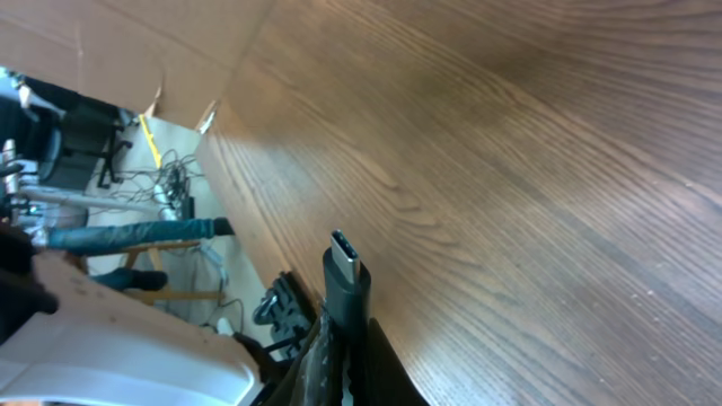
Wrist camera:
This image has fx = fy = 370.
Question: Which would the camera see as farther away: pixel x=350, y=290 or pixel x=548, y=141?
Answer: For pixel x=350, y=290 versus pixel x=548, y=141, the deeper object is pixel x=548, y=141.

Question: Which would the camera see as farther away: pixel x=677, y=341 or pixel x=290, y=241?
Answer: For pixel x=677, y=341 versus pixel x=290, y=241, the deeper object is pixel x=290, y=241.

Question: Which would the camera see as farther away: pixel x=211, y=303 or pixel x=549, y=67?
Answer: For pixel x=211, y=303 versus pixel x=549, y=67, the deeper object is pixel x=211, y=303.

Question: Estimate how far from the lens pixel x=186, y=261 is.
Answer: Pixel x=186, y=261 lies at roughly 2382 mm from the camera.

